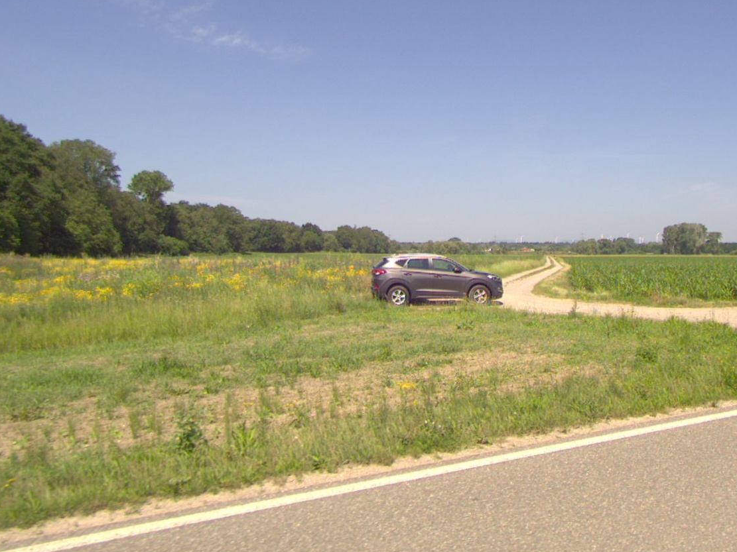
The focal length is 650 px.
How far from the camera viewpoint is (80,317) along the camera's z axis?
15.4m

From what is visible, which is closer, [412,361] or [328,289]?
[412,361]

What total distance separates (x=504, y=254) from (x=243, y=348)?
52.0 meters

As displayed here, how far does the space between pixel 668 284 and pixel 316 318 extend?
57.0ft

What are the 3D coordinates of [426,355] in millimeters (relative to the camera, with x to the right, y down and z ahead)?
(1039, 1332, 11482)

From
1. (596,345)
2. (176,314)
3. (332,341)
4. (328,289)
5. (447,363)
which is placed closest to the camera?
(447,363)

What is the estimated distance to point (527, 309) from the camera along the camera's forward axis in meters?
17.3

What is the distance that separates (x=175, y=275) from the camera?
20.2m

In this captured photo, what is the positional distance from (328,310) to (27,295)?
27.3 ft

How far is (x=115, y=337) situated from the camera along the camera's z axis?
14.6 meters

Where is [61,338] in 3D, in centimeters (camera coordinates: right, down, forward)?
(-661, 128, 1463)

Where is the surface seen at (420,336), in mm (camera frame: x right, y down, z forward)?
(1103, 1213, 13778)

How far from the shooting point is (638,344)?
10.9 meters

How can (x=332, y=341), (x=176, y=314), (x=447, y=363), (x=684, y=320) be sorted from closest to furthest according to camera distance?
(x=447, y=363) → (x=332, y=341) → (x=684, y=320) → (x=176, y=314)

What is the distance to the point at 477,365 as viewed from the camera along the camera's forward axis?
10517mm

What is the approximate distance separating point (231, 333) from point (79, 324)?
3575 millimetres

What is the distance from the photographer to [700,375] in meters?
6.85

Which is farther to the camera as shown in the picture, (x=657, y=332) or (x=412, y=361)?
(x=657, y=332)

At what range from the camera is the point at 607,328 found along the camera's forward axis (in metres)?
13.7

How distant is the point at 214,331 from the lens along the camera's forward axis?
47.1 ft

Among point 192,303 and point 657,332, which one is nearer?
point 657,332

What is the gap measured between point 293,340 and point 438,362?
134 inches

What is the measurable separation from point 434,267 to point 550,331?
800cm
